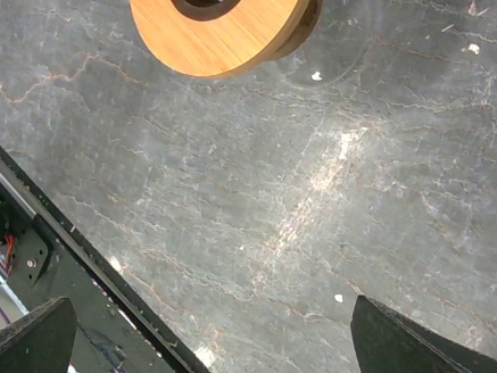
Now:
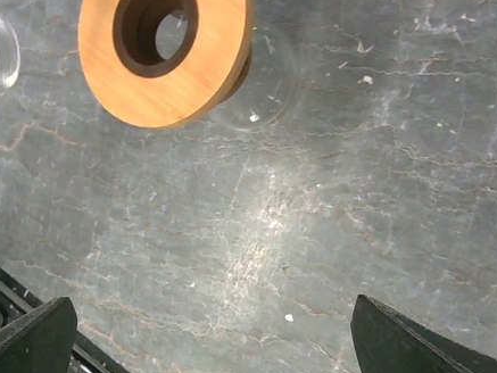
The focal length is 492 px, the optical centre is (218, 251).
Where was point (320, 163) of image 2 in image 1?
[401, 137]
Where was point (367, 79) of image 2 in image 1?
[474, 47]
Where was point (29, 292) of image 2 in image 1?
[75, 229]
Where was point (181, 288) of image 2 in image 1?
[229, 249]
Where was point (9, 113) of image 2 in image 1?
[74, 40]
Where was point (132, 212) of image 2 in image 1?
[189, 162]
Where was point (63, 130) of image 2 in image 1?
[127, 65]
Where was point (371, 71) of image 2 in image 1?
[480, 38]
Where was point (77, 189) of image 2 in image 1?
[135, 130]
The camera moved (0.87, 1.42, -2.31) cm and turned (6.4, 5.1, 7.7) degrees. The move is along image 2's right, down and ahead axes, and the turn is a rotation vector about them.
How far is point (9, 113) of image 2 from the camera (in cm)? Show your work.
In image 1: (74, 40)
Lens distortion: small
With the camera's turn undone = (74, 40) rotated by (-6.4, -5.1, -7.7) degrees = (8, 120)
Disparity in y = 120 − 113 = 7 px, too small to triangulate
Depth by eye ≈ 55.7 cm
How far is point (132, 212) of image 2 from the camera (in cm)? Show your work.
In image 1: (189, 162)
Lens distortion: small
With the camera's turn undone = (189, 162) rotated by (-6.4, -5.1, -7.7) degrees = (137, 225)
Disparity in y = 225 − 212 = 13 px
Pixels from centre = 225 − 251 = -26 px
Depth = (focal length × move down − pixels from centre × move ahead) ÷ disparity = (492 × 1.42 − (-26) × (-2.31)) ÷ 13 = (698.64 − 60.06) ÷ 13 = 638.58 ÷ 13 = 49.1 cm
